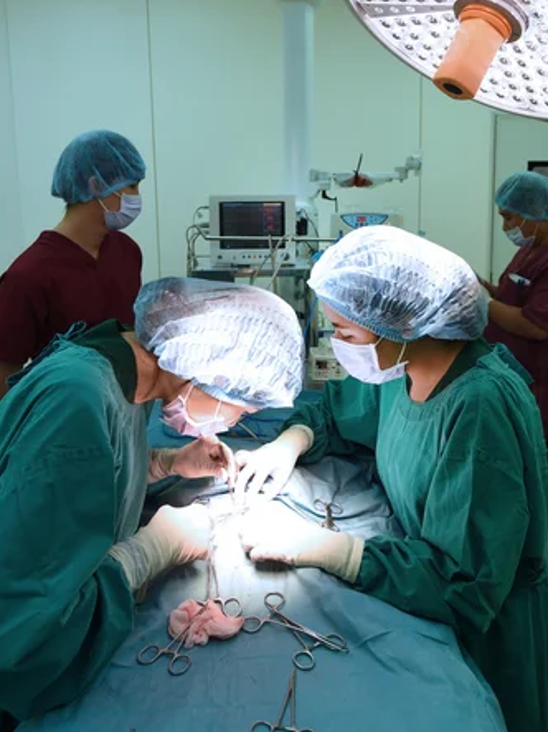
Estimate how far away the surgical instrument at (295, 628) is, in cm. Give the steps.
Edge pixels: (244, 619), (348, 647)
True size ≈ 17.7 cm
Size in the image = √((348 - 244)² + (647 - 619)²) = 108 px
Focal length ≈ 690 px
Distance from the camera = focal length × true size / size in the image = 690 × 17.7 / 108 = 113.1 cm
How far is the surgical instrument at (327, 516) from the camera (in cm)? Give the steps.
Edge pixels: (329, 501), (329, 529)
True size ≈ 6.1 cm
Size in the image = 529 - 501 = 28 px
Distance from the camera = focal length × true size / size in the image = 690 × 6.1 / 28 = 150.3 cm
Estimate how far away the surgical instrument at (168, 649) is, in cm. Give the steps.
Edge pixels: (186, 614), (168, 672)
True size ≈ 9.5 cm
Size in the image = √((186 - 168)² + (672 - 614)²) = 61 px
Distance from the camera = focal length × true size / size in the image = 690 × 9.5 / 61 = 107.5 cm
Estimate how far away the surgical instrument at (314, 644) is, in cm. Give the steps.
Edge pixels: (291, 662), (342, 638)
True size ≈ 8.8 cm
Size in the image = √((342 - 291)² + (662 - 638)²) = 56 px
Distance from the camera = focal length × true size / size in the image = 690 × 8.8 / 56 = 108.4 cm
